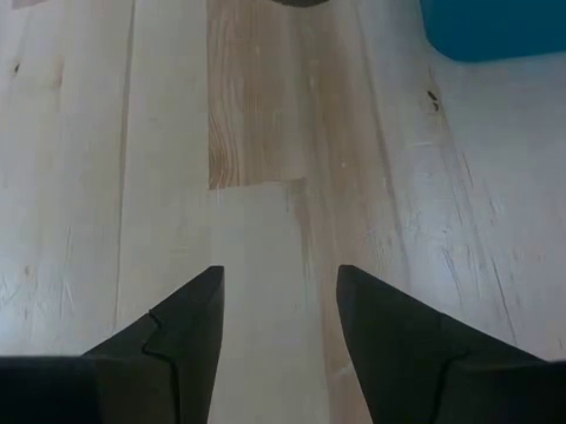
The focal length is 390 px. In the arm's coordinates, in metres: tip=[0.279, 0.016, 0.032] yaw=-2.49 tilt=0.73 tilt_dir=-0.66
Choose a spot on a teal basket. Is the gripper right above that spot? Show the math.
Teal basket: at (481, 30)
Spot straight below the gripper: (299, 301)
Error right in the picture ≈ 0.077 m
Error up in the picture ≈ 0.100 m
Picture right, in the arm's axes = (cos(yaw), sin(yaw)) = (cos(-2.49), sin(-2.49)) = (-0.795, -0.606)
Picture up, in the arm's axes = (-sin(yaw), cos(yaw)) = (0.606, -0.795)
Move = error right × picture right + error up × picture up = 0.077 × (-0.795, -0.606) + 0.100 × (0.606, -0.795) = (-0.001, -0.126) m
Goal = tip + move = (0.279, 0.016) + (-0.001, -0.126) = (0.278, -0.110) m
Distance to move = √((-0.001)² + (-0.126)²) = 0.126 m
Lined up (within 0.02 m)? 0.126 ≥ 0.02, so no
